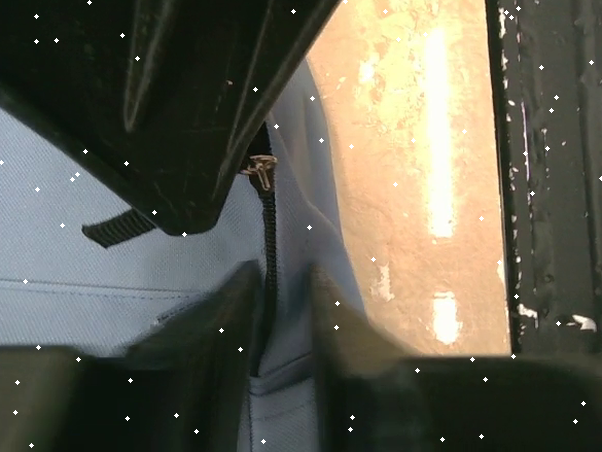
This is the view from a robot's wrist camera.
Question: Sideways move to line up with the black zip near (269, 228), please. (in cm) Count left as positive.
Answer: +0.5

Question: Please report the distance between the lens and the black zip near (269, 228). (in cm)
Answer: 14.4

